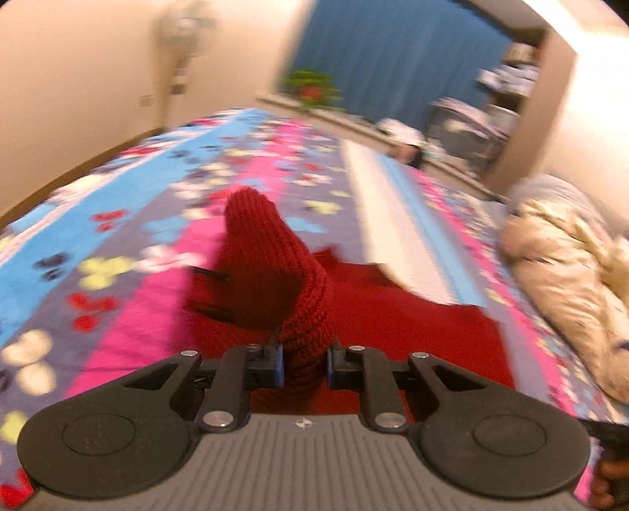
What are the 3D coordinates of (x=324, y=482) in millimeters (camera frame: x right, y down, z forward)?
(3, 40, 42)

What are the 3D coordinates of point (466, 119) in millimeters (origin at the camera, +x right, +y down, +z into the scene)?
(1247, -1114, 1824)

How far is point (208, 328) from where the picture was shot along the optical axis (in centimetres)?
29.3

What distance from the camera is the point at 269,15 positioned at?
1.443m

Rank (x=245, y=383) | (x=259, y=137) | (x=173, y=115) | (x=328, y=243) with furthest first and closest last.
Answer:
1. (x=173, y=115)
2. (x=259, y=137)
3. (x=328, y=243)
4. (x=245, y=383)

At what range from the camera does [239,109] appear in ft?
4.242

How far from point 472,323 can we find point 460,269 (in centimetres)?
33.7

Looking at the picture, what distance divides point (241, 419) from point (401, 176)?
1375 mm

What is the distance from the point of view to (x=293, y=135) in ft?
3.905

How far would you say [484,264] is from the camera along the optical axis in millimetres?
821

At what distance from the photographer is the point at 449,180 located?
203.9cm

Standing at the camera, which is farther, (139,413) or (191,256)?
(191,256)

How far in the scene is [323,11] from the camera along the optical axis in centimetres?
186.6

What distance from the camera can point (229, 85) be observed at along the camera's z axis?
5.707 ft

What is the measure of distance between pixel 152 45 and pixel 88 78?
1.923 ft

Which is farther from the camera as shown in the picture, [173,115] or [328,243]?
[173,115]

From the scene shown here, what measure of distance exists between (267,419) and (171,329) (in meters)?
0.267
